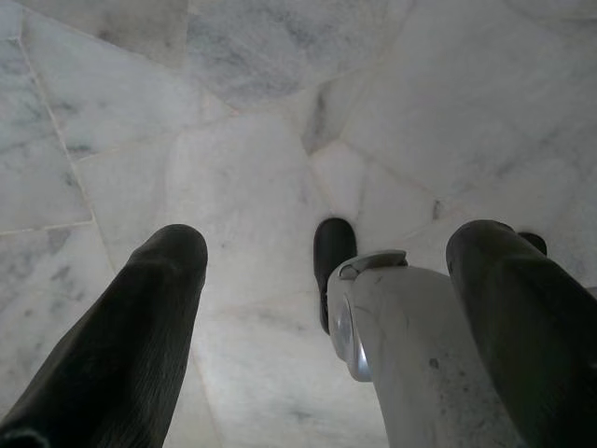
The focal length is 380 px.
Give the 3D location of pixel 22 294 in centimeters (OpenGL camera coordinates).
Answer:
(-46.9, -11.8, -63.6)

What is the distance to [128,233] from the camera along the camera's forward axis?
622 millimetres

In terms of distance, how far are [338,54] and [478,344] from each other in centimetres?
58.1

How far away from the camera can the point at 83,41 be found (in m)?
0.59

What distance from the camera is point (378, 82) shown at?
0.59 metres

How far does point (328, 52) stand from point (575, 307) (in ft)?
1.95

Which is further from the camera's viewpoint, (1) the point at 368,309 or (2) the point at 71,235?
(2) the point at 71,235

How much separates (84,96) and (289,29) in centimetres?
34.4

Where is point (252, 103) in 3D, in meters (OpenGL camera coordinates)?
(-0.078, 0.191, -0.599)

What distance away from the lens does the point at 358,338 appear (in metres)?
0.24

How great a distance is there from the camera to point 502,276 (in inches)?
3.07

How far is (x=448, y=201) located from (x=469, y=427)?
0.54 metres

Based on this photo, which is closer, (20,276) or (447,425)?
(447,425)

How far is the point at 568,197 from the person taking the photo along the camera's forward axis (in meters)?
0.59

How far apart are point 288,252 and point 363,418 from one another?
301mm

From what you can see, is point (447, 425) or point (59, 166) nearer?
point (447, 425)

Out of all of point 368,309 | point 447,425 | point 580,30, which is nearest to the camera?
point 447,425

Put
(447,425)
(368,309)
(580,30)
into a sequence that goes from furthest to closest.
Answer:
(580,30) → (368,309) → (447,425)

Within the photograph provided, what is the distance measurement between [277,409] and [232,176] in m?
0.39

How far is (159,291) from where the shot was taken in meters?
0.07

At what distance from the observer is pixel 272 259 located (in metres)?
0.62

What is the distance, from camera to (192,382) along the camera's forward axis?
635 millimetres

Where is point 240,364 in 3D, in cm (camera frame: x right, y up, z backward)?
(-10.2, -23.3, -62.9)
